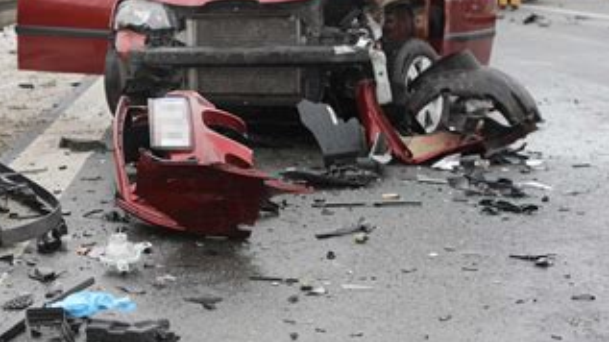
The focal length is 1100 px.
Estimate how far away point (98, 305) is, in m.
3.588
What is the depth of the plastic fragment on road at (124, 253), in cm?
412.9
